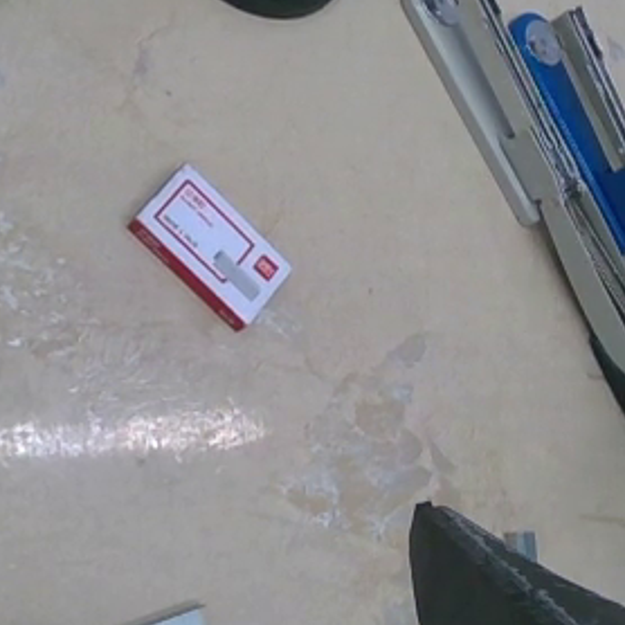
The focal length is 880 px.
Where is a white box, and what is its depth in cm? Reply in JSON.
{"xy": [194, 232], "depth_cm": 38.4}
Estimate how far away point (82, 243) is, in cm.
37.2
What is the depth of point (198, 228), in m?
0.386
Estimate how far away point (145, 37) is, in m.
0.405
